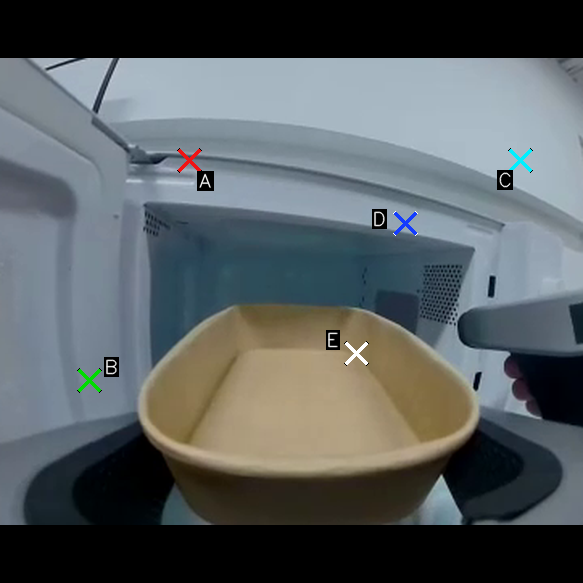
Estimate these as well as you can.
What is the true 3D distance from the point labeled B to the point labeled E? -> approximately 159 mm
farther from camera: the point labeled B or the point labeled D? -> the point labeled D
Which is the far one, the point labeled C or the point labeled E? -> the point labeled C
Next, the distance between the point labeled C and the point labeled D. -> approximately 1490 mm
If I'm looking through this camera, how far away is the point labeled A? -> approximately 143 mm
